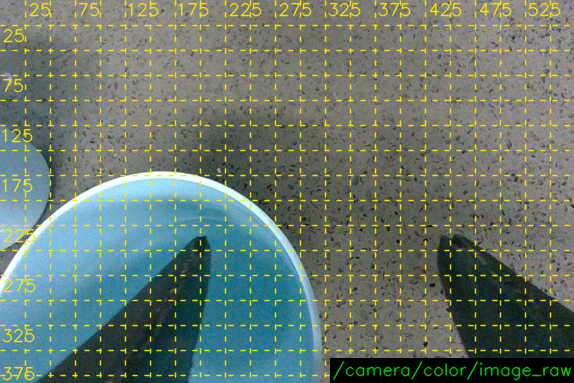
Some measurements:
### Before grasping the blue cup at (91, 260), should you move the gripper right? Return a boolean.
false

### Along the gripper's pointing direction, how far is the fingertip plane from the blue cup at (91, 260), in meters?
Roughly 0.010 m.

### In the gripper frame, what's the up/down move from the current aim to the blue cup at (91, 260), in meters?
It's 0.016 m down.

